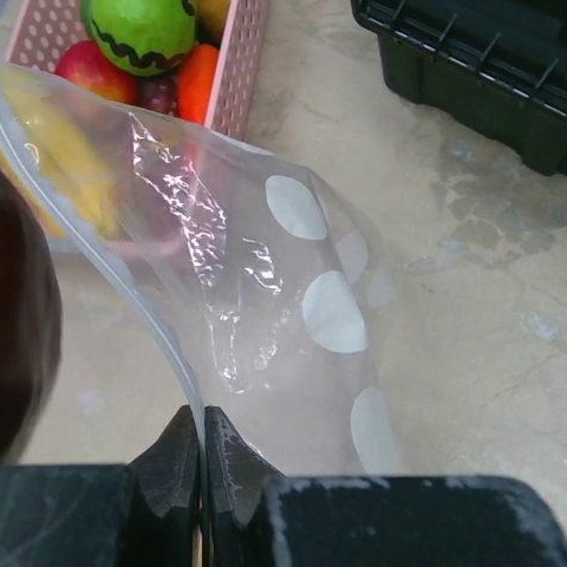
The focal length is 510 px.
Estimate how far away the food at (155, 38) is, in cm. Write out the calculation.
True size ≈ 7.6 cm
Edge pixels: (95, 38), (195, 38)
Size in pixels = 195 - 95 = 100 px
Depth = focal length · true size / size in pixels = 510 · 7.6 / 100 = 38.8 cm
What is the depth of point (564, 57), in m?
0.238
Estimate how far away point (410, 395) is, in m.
0.335
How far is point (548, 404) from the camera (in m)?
0.307
